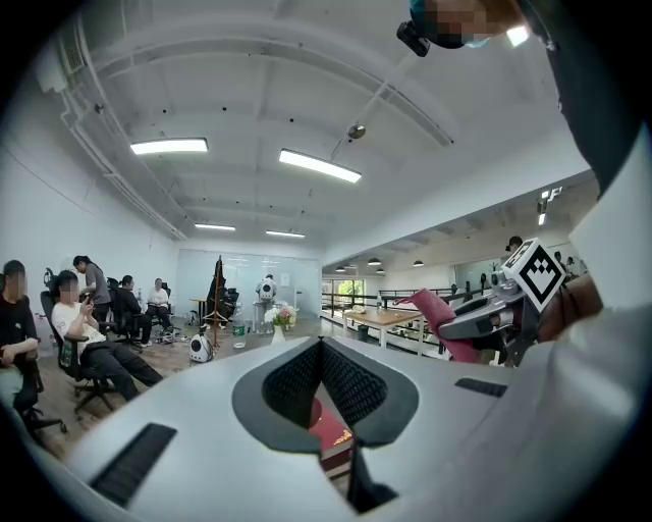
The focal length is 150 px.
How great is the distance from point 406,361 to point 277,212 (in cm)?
478.5

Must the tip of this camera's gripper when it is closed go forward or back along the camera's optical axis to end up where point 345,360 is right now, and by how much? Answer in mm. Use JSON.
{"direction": "back", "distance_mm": 31}

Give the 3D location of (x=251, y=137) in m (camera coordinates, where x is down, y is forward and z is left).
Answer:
(-2.050, 2.010, 1.168)

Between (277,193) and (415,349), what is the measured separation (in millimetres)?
4485

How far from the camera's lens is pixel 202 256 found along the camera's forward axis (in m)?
4.193

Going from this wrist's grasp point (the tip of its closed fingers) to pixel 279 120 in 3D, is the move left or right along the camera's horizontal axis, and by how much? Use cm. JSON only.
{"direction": "left", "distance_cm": 63.2}

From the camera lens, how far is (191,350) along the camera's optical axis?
1.569m

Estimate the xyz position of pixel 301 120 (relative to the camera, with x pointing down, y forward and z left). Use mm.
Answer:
(-2071, 1800, 302)

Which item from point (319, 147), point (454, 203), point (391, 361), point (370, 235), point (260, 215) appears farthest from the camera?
point (260, 215)

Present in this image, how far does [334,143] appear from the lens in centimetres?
220.1

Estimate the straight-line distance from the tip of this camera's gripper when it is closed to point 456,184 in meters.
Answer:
2.769

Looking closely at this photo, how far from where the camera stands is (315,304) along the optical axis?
17.906 feet

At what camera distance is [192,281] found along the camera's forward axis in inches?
150.67

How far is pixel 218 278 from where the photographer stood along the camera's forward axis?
2.248 m

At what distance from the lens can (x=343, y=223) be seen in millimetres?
4635

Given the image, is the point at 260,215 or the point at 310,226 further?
the point at 310,226

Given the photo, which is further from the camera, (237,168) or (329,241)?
(329,241)

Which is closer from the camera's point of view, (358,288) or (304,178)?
(304,178)

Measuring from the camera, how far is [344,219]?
179.80 inches

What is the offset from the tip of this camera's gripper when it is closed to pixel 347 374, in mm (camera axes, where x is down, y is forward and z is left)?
(13, -34, -7)

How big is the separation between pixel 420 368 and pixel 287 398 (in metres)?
0.071

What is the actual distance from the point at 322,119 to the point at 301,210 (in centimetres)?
279.3

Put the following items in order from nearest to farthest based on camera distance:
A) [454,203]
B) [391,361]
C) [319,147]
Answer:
[391,361] < [454,203] < [319,147]

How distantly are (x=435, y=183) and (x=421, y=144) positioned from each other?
0.724 metres

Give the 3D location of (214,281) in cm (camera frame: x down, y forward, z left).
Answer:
(36.7, 226.5, 179.8)

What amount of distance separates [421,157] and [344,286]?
4.635m

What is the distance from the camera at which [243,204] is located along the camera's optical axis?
13.251 ft
